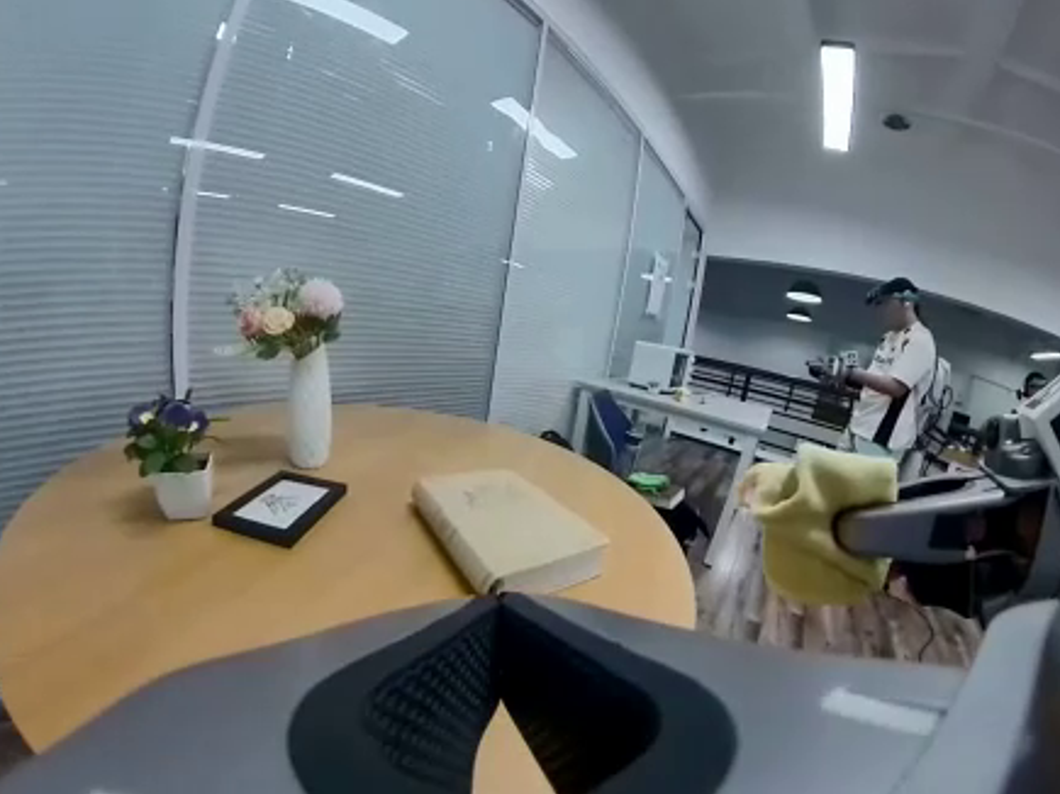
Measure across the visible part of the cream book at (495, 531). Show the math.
True size ≈ 17.8 cm
Endpoints: (436, 534), (589, 527)
Size in the image = √((589 − 436)² + (534 − 527)²) = 153 px
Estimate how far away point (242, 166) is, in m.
0.644
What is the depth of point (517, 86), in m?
1.162
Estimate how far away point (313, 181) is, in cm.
78.6
